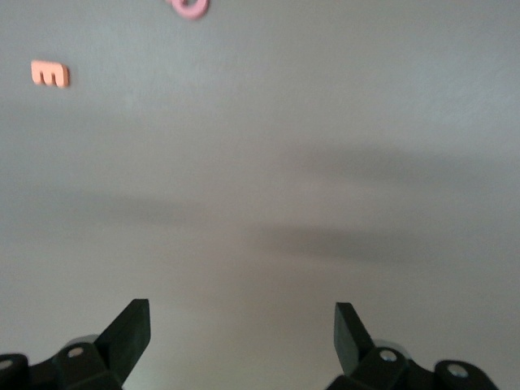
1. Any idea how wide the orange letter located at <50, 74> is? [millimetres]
23 mm
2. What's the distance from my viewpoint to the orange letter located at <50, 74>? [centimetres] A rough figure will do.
31 cm
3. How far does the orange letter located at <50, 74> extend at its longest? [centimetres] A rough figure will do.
4 cm
